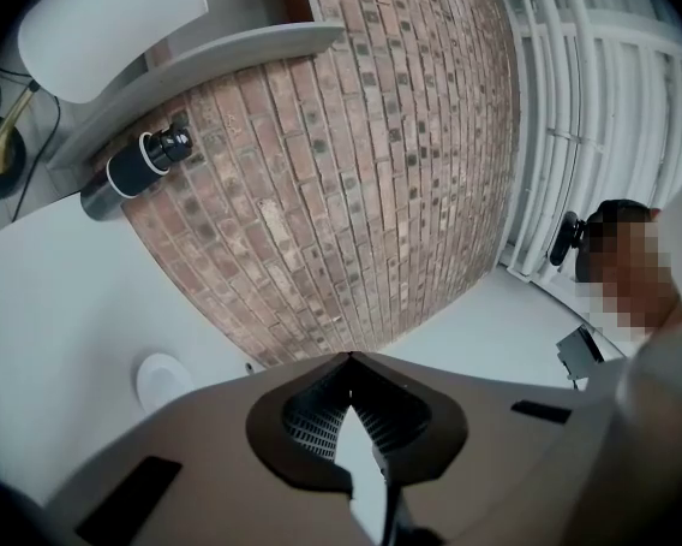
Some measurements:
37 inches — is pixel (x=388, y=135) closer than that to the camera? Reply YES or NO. YES.
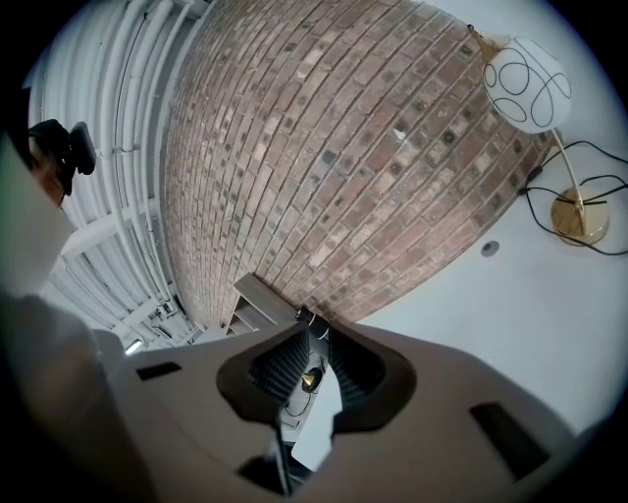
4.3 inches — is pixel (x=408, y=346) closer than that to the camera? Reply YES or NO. YES.
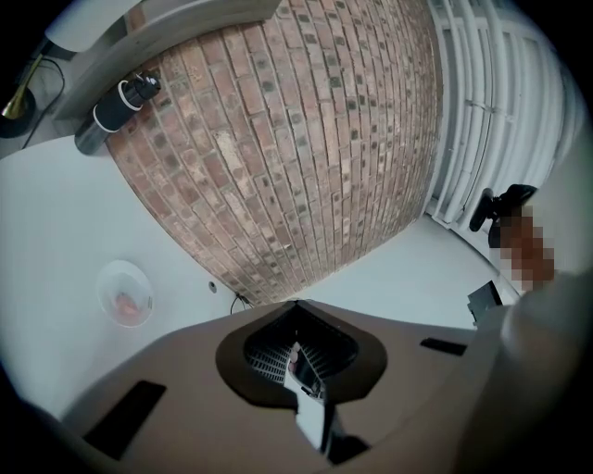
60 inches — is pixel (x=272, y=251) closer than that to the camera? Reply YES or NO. YES.
